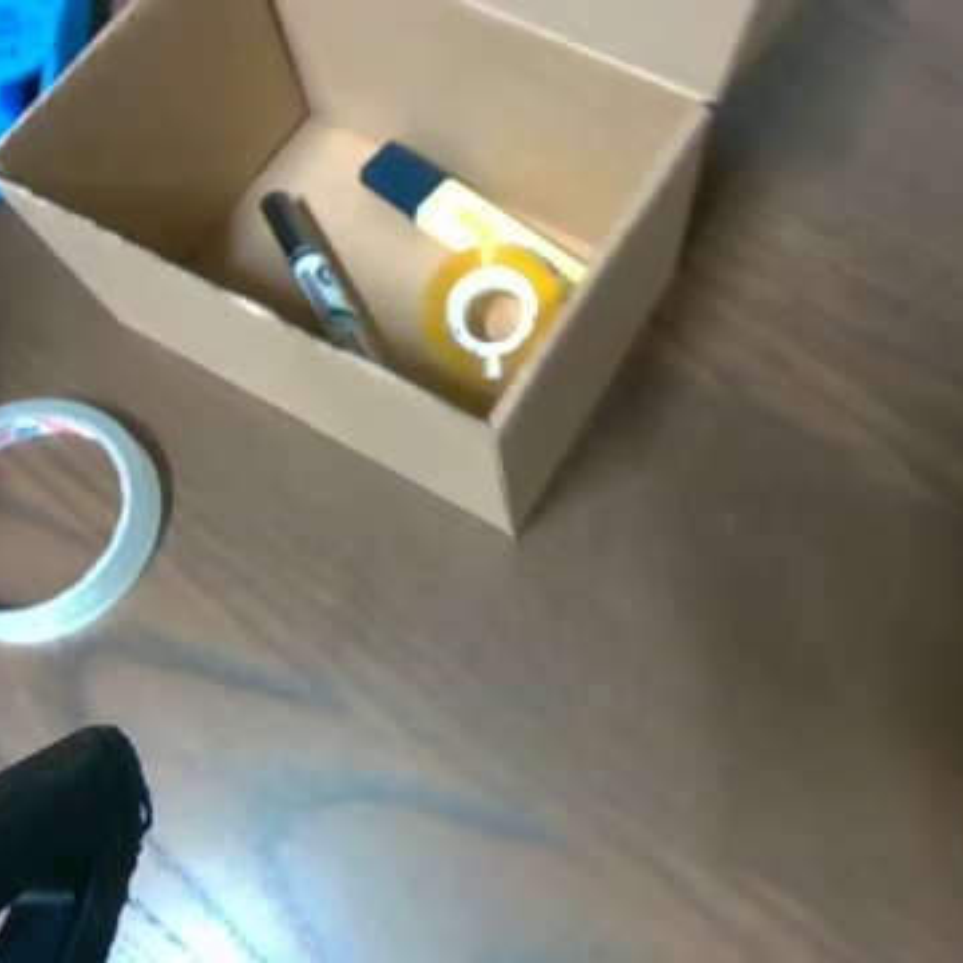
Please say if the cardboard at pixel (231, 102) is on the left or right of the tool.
Left, that's it.
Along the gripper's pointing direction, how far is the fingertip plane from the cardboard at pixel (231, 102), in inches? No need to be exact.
Approx. 12 inches.
